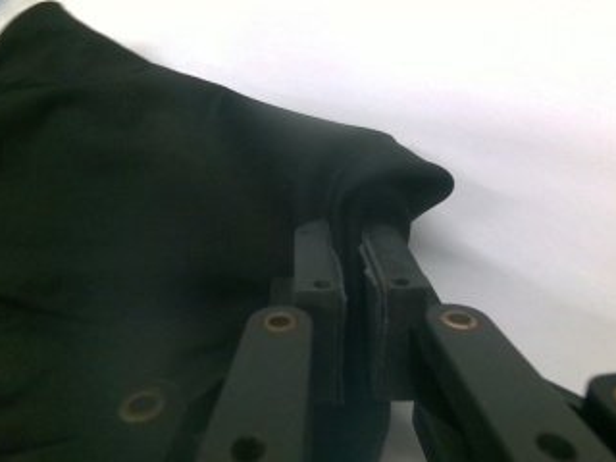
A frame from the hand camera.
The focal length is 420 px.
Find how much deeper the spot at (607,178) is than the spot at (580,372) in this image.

2.5 cm

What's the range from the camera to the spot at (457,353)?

6.2 cm

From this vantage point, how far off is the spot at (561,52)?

15.1 cm

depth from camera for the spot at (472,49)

15.9 cm

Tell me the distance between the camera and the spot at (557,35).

15.6 cm

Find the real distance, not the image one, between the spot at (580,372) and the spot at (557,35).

12.4 cm

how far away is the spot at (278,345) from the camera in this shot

6.6 cm

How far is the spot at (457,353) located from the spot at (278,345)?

2.7 cm

